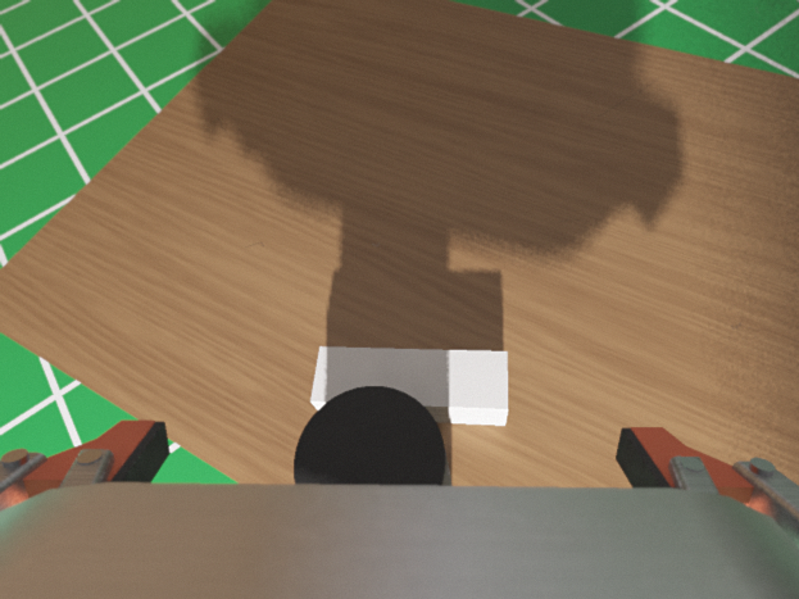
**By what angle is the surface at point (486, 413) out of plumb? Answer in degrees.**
1°

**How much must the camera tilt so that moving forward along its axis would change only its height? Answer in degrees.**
30°

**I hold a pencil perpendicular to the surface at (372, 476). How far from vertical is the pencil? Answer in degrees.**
0°

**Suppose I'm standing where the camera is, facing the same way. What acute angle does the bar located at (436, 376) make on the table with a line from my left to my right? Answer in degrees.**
5°

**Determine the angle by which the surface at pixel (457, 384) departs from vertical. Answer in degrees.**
90°

